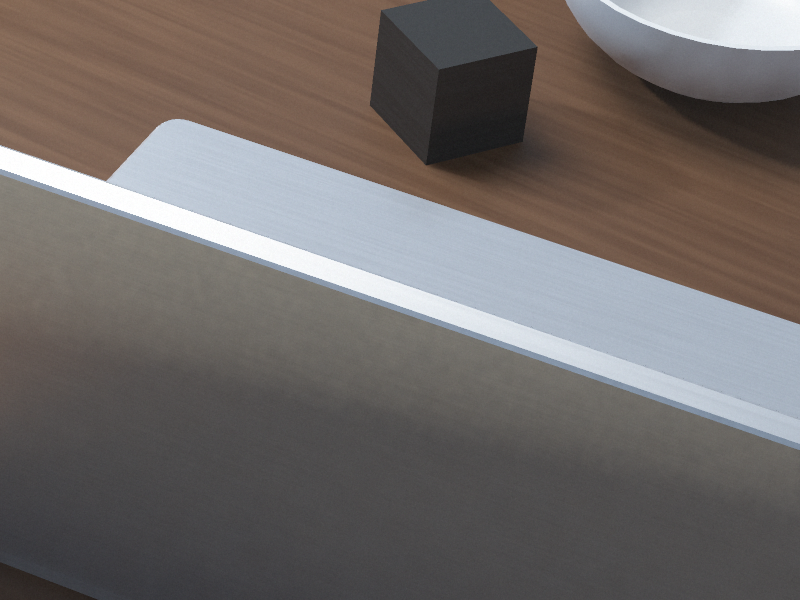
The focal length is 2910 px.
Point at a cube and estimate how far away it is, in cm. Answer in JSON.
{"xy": [452, 77], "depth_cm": 108.6}
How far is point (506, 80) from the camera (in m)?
1.102
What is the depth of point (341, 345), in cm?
71.2
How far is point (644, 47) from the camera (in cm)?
111.8
